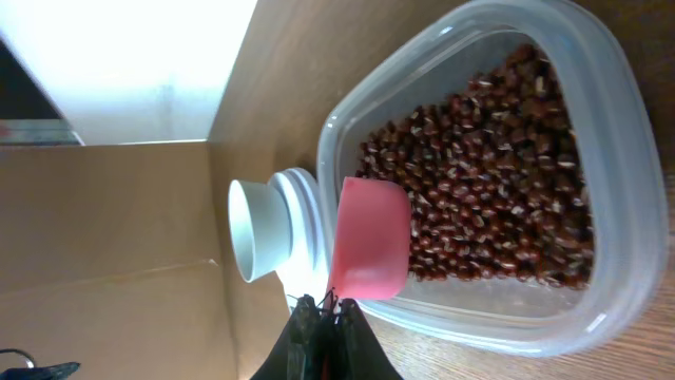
> How far off is the surface at (234, 201) from the surface at (416, 235)?
A) 14 centimeters B) 31 centimeters C) 21 centimeters D) 10 centimeters
B
> Which sits closer to the camera, the surface at (319, 86) or the surface at (560, 155), in this frame?
A) the surface at (319, 86) B) the surface at (560, 155)
B
> Along the viewing direction, how far away is the surface at (416, 235)?
A) 19 centimeters B) 4 centimeters C) 9 centimeters
A
